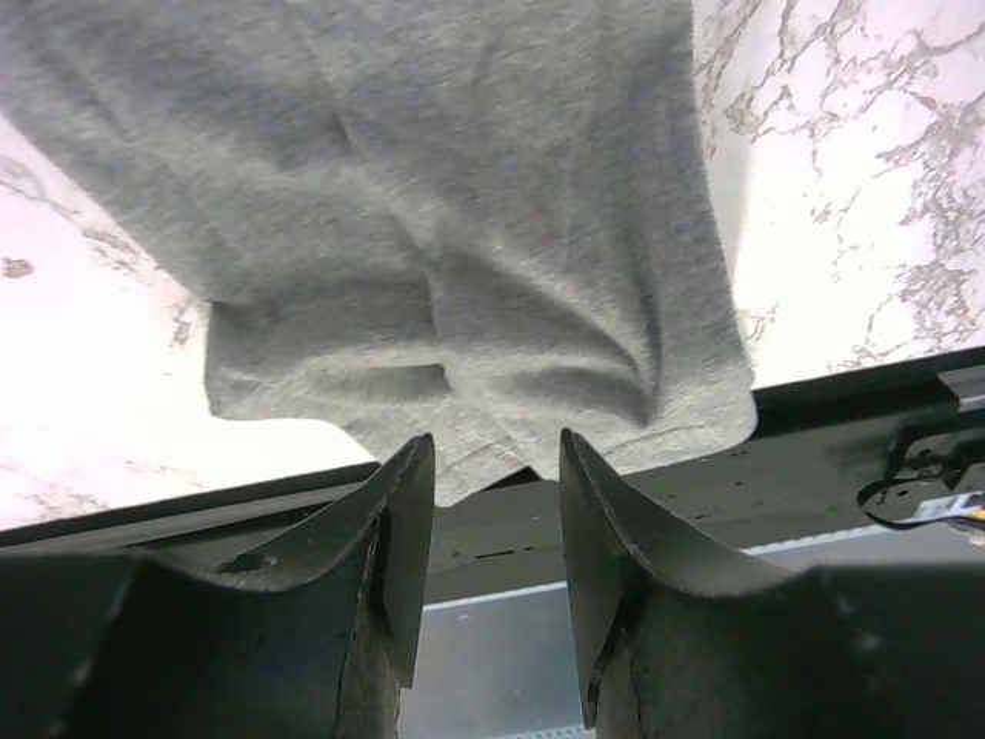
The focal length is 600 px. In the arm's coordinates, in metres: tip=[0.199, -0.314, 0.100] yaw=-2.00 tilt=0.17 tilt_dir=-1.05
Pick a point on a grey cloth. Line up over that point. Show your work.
Grey cloth: at (433, 208)
Spot straight below the gripper: (482, 343)
Offset right in the image ≈ -0.011 m
Offset up in the image ≈ 0.032 m
Image right, in the arm's axes = (cos(yaw), sin(yaw)) = (cos(-2.00), sin(-2.00)) = (-0.416, -0.909)
Image up, in the arm's axes = (-sin(yaw), cos(yaw)) = (0.909, -0.416)
Move = offset right × image right + offset up × image up = -0.011 × (-0.416, -0.909) + 0.032 × (0.909, -0.416) = (0.034, -0.003) m
New position = tip + move = (0.199, -0.314) + (0.034, -0.003) = (0.233, -0.317) m
Length of the move = √(0.034² + (-0.003)²) = 0.034 m
Lined up to begin with (within 0.02 m)? 0.034 ≥ 0.02, so no
